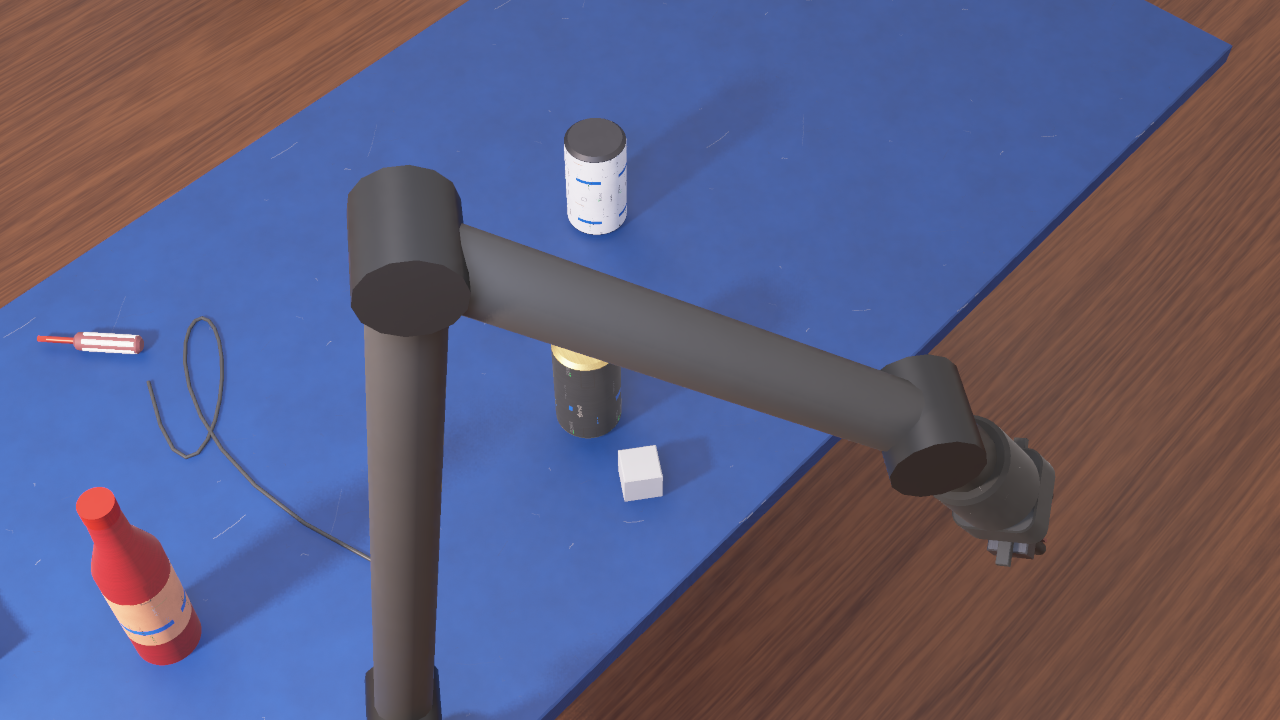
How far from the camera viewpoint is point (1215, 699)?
2.06 m

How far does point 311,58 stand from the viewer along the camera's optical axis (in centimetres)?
283.2

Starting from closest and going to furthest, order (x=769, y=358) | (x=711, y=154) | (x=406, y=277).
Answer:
(x=406, y=277) < (x=769, y=358) < (x=711, y=154)

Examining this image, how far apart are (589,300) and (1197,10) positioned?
249.5cm

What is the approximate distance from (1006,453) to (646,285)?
720 mm

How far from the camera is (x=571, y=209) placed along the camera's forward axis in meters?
1.65

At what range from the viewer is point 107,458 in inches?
58.51

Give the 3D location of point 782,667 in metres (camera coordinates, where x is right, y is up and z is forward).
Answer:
(0.198, -0.428, 2.091)

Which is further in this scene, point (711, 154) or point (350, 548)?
point (711, 154)

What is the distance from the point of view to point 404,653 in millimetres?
1062

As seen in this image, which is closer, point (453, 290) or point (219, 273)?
point (453, 290)

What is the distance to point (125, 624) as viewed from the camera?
129.6 cm

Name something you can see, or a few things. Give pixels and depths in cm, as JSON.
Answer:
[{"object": "can", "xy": [585, 393], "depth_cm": 143.5}, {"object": "bottle", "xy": [138, 582], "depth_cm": 124.3}]

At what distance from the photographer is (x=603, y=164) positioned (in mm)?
1571

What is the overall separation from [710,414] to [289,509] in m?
0.42

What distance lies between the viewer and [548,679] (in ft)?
4.42

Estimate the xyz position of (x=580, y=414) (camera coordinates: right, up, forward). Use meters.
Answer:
(-0.058, -0.053, 1.465)
